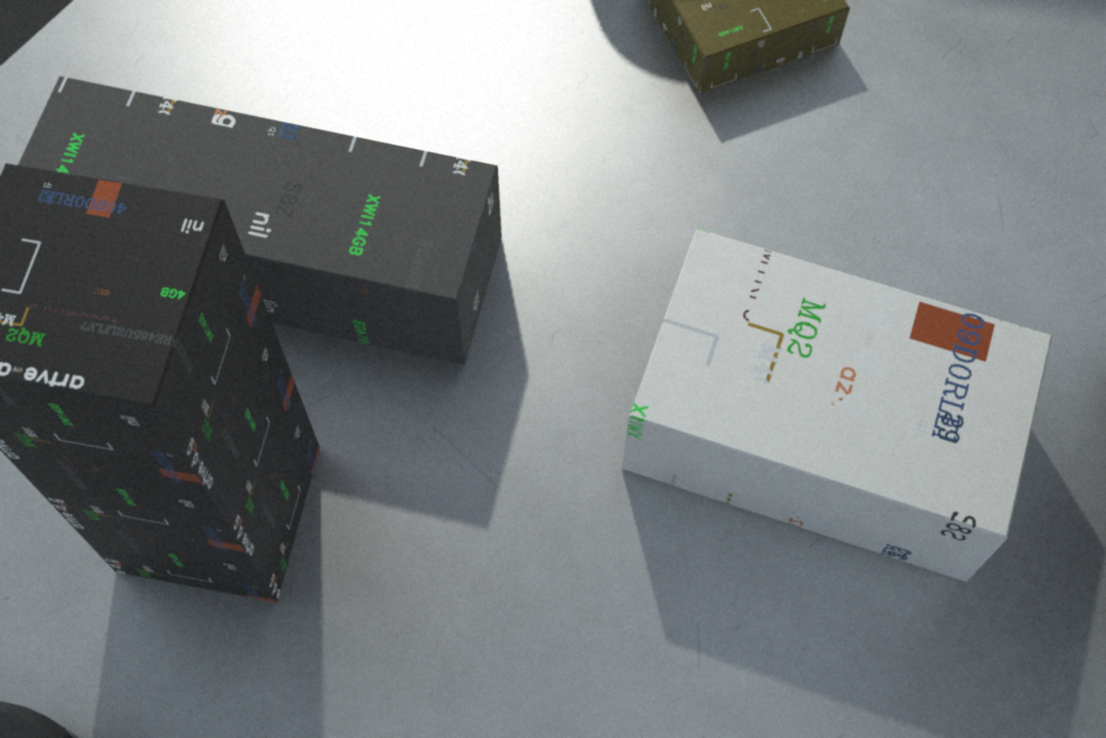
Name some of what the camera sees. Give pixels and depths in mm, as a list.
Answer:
- box [149,381]: 411 mm

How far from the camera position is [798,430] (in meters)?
0.566

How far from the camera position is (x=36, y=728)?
1.769 feet

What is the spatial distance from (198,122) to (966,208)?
36.2 centimetres

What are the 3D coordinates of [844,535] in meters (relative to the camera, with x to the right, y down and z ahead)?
(0.124, 0.071, 0.602)

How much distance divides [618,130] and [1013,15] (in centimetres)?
21.9

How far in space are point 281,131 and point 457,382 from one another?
0.136m

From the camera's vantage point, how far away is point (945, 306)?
590 mm

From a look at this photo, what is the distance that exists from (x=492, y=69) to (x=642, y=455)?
0.230 m

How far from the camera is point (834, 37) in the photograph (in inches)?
28.04

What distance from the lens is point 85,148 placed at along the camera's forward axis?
616mm

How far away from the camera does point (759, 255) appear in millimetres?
600

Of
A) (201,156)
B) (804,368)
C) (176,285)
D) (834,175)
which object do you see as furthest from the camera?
(834,175)

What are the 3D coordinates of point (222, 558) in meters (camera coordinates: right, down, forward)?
(-0.128, 0.074, 0.547)

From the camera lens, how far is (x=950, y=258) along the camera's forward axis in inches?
26.32

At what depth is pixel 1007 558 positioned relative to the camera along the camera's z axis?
60.6 cm

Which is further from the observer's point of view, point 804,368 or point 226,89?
point 226,89

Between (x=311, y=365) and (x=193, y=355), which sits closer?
(x=193, y=355)
